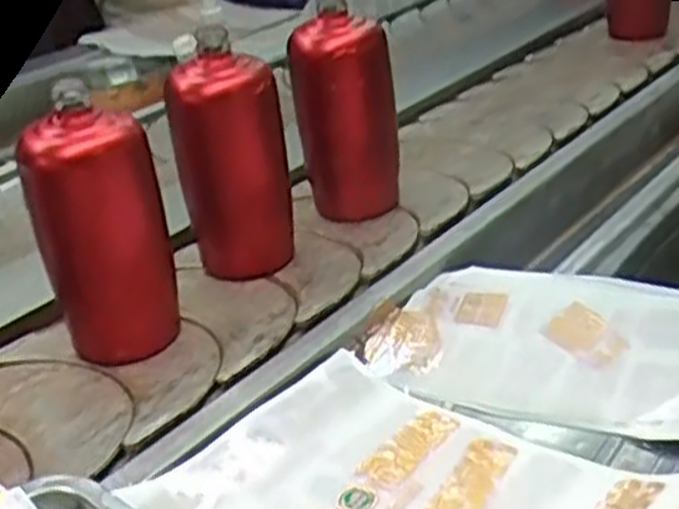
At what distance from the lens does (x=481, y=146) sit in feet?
3.210

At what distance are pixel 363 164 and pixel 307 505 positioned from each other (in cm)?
37.6

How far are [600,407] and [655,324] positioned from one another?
0.253ft

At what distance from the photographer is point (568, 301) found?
644 millimetres

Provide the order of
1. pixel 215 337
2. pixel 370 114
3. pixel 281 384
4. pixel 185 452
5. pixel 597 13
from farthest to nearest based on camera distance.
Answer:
1. pixel 597 13
2. pixel 370 114
3. pixel 215 337
4. pixel 281 384
5. pixel 185 452

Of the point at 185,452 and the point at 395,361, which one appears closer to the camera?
the point at 185,452

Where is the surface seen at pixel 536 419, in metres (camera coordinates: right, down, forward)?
(0.121, 0.102, 0.565)

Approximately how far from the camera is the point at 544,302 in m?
0.651

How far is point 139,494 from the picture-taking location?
20.04 inches

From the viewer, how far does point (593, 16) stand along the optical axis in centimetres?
149.0

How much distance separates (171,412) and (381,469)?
13.9 centimetres

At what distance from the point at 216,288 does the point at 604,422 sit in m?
0.334

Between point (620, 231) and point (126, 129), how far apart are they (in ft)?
1.486

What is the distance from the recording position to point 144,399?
0.606m

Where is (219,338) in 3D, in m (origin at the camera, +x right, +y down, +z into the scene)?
(-0.087, 0.061, 0.679)

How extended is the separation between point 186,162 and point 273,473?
0.288 m

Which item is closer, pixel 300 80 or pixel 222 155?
pixel 222 155

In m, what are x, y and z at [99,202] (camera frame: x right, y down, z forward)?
(-0.159, -0.034, 0.622)

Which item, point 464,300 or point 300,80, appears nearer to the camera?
point 464,300

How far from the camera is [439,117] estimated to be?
1.015 meters

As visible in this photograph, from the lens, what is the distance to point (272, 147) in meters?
0.723

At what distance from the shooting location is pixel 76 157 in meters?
0.608

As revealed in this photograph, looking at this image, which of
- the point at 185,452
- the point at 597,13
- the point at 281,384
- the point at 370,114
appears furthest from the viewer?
the point at 597,13
